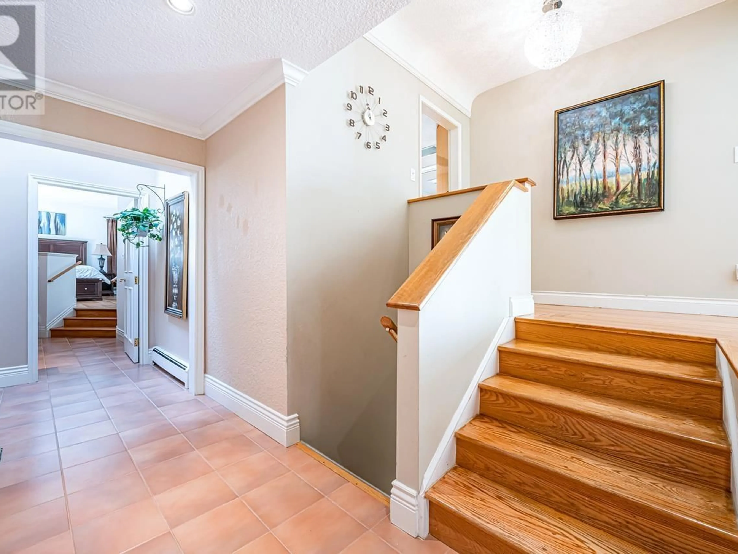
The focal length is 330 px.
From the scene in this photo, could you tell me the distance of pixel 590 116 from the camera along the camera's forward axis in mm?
3379

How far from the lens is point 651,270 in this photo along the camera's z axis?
10.2 ft

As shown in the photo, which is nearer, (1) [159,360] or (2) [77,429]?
(2) [77,429]

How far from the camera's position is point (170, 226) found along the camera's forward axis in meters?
3.64

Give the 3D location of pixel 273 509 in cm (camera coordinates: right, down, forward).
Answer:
(-45, 110, 155)

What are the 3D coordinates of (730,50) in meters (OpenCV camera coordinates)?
(2.98, -1.87, 2.77)

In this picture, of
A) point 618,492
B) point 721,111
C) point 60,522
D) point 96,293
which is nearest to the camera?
point 618,492

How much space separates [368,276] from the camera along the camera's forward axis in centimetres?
283

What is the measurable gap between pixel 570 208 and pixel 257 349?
3.39 m

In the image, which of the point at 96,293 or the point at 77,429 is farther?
the point at 96,293

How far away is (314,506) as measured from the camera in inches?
62.1

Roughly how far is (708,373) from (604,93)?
119 inches

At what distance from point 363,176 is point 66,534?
2.69 meters

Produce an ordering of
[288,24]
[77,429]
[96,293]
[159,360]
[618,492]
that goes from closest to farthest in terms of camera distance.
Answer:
[618,492] < [288,24] < [77,429] < [159,360] < [96,293]

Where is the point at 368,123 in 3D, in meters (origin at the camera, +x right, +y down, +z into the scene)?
(-0.01, -1.31, 2.81)

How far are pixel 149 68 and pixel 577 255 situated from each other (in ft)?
13.2

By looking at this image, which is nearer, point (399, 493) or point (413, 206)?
point (399, 493)

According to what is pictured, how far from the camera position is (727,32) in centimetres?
279

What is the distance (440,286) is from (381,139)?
6.32ft

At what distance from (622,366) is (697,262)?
2.12m

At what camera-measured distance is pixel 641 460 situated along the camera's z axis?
1.37 meters

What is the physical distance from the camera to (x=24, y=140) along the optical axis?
2.22m

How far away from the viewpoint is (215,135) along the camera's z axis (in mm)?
2873
